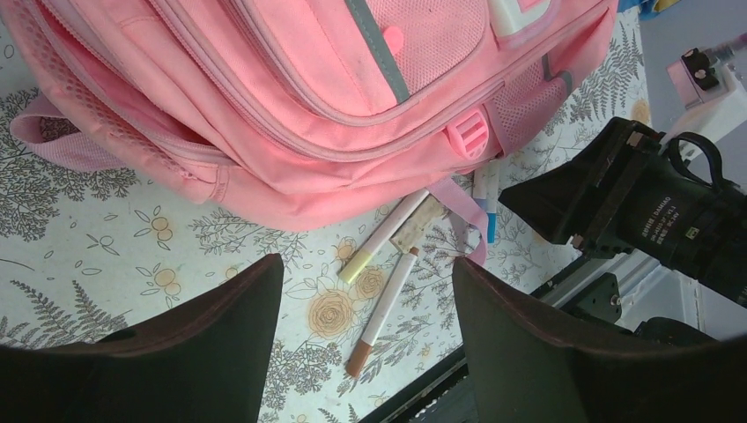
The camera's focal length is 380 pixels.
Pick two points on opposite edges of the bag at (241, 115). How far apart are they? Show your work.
Actual span: about 37.4 cm
Endpoints: (21, 115), (552, 115)
Span in the image = 552 - 21 = 531 px
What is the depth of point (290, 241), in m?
0.29
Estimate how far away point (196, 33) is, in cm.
18.0
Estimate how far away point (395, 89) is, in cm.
22.3
